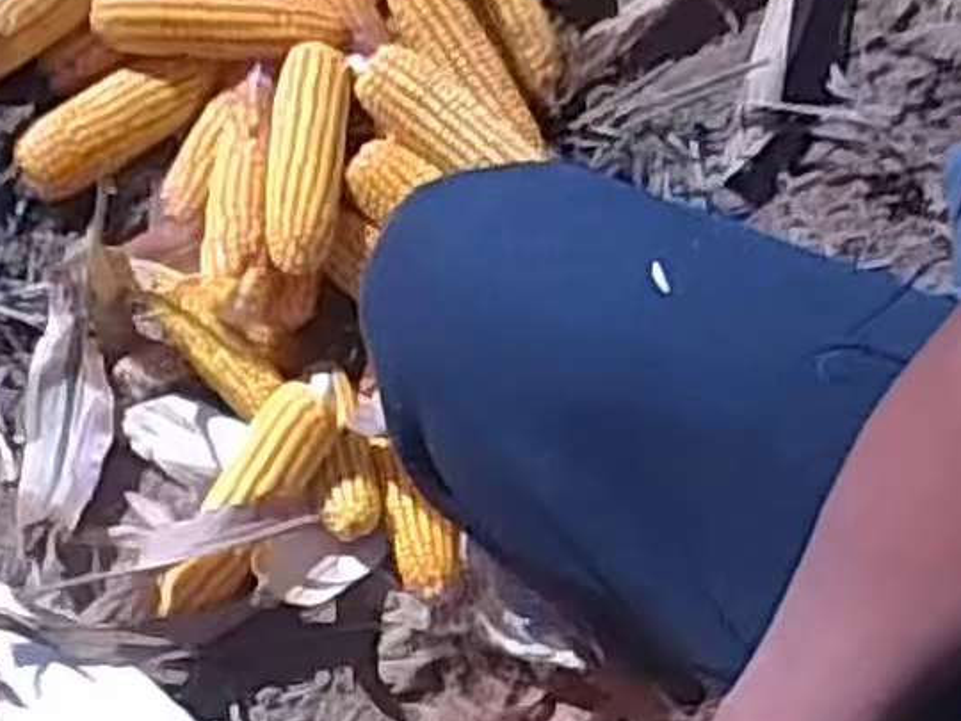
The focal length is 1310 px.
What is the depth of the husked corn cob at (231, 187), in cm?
88.6
